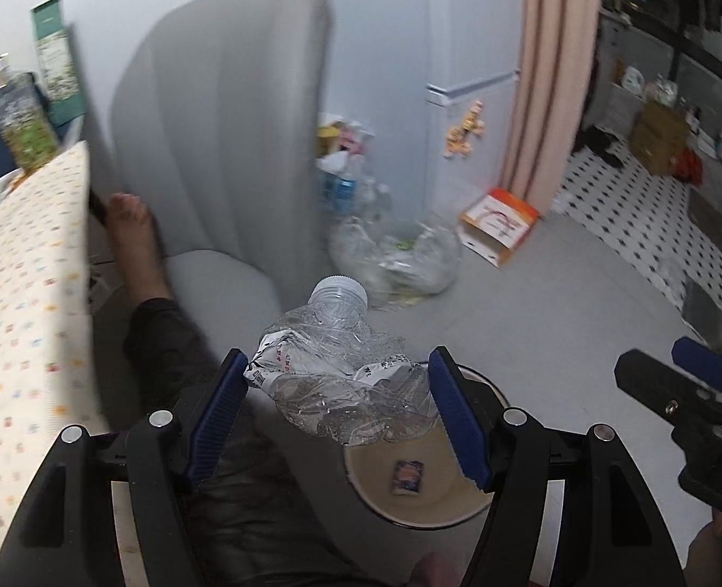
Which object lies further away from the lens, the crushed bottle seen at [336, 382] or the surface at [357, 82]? the surface at [357, 82]
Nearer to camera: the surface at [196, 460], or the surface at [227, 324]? the surface at [196, 460]
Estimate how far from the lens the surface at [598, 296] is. 988 mm
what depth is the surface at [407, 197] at 1013 mm
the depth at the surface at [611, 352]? 869 mm
